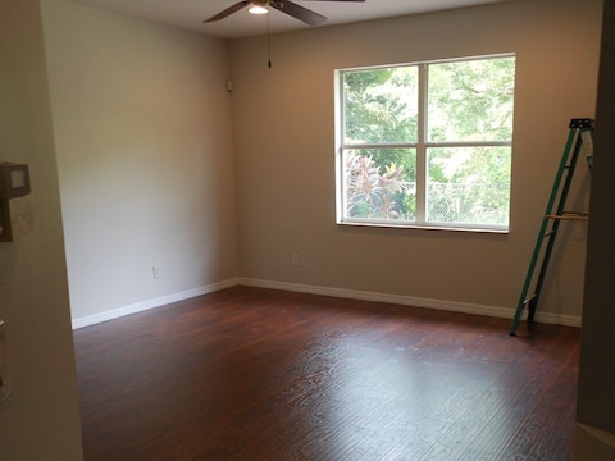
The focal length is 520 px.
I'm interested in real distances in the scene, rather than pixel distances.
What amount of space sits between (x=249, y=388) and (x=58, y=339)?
7.68 ft

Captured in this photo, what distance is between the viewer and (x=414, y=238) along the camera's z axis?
4.95 metres

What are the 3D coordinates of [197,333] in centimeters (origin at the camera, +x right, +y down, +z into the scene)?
(-91, 87, 436)

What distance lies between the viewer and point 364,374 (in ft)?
11.1

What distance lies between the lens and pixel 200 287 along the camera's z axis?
5721 millimetres

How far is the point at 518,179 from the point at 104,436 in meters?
3.63

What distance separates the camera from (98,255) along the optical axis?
4718mm

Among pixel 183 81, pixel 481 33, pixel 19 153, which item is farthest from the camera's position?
pixel 183 81

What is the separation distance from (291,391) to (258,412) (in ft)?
1.08

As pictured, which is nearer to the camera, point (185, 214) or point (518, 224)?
point (518, 224)

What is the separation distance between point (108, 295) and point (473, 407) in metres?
3.42

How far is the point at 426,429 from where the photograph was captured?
2629mm

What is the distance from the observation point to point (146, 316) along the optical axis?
489cm

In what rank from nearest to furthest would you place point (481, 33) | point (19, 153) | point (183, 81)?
1. point (19, 153)
2. point (481, 33)
3. point (183, 81)

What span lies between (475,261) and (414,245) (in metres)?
0.61

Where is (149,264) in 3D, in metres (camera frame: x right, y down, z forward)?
(-1.55, 0.34, 5.17)

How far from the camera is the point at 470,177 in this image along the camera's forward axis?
4.66 m

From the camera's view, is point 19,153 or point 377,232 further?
point 377,232

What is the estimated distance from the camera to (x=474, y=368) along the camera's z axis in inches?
135

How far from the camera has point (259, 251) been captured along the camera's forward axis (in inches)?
235

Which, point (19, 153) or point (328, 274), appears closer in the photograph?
point (19, 153)

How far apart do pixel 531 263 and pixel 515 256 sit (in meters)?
0.31

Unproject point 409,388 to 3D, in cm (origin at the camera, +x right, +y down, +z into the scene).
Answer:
(63, 98, 313)
